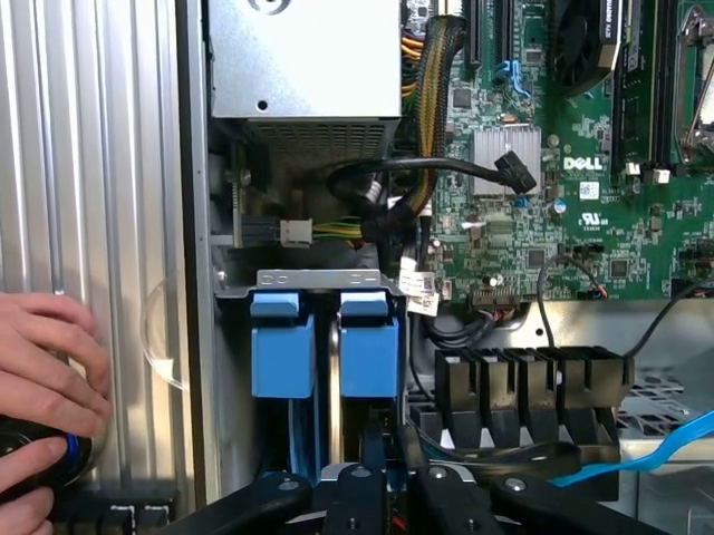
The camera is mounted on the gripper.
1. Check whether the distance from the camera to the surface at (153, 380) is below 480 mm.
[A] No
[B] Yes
B
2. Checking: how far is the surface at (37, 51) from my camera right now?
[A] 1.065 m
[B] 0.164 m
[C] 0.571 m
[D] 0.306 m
D
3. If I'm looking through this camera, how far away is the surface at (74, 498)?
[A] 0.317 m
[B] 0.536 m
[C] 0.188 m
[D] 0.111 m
A
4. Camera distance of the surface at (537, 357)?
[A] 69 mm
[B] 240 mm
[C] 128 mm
B
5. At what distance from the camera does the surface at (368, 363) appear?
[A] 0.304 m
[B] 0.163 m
B
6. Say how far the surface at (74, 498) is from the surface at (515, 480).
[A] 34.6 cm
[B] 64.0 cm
A
